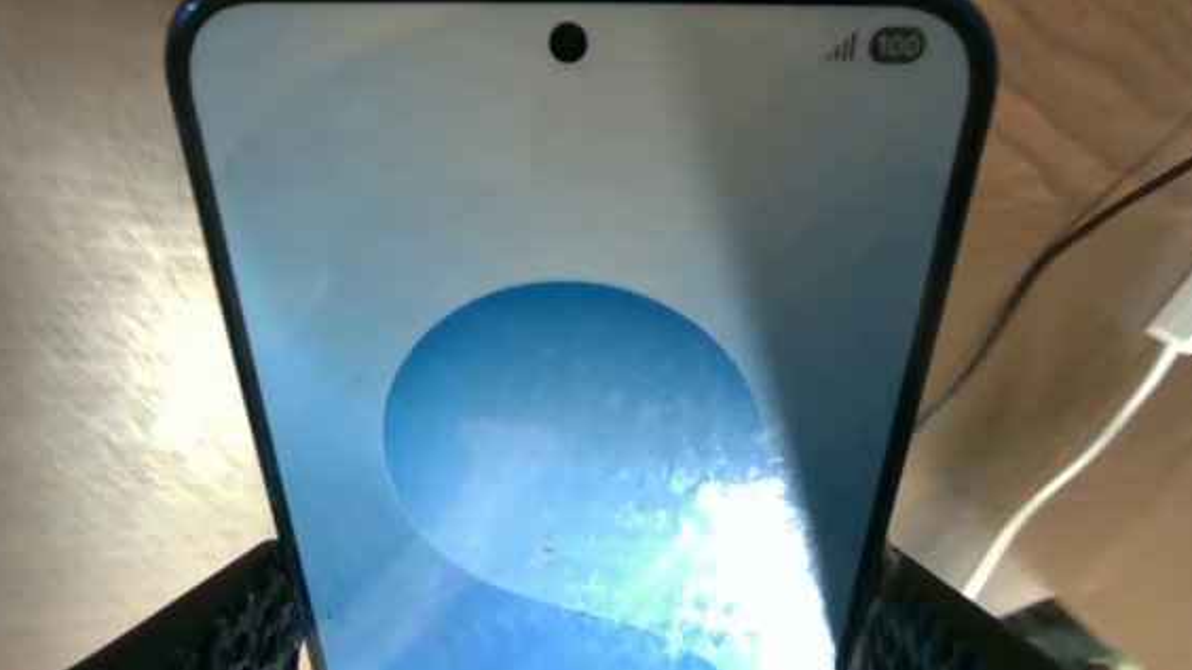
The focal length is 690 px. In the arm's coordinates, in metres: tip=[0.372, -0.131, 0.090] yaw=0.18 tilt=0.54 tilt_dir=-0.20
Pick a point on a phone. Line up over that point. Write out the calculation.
Phone: pixel (584, 195)
Going straight down, the gripper lands at: (579, 583)
Offset right in the image ≈ 0.003 m
Offset up in the image ≈ 0.056 m
Image right, in the arm's axes = (cos(yaw), sin(yaw)) = (cos(0.18), sin(0.18)) = (0.984, 0.179)
Image up, in the arm's axes = (-sin(yaw), cos(yaw)) = (-0.179, 0.984)
Move = offset right × image right + offset up × image up = 0.003 × (0.984, 0.179) + 0.056 × (-0.179, 0.984) = (-0.007, 0.056) m
Goal = tip + move = (0.372, -0.131) + (-0.007, 0.056) = (0.365, -0.075) m
Distance to move = √((-0.007)² + 0.056²) = 0.056 m
Lined up already (within 0.02 m)? 0.056 ≥ 0.02, so no
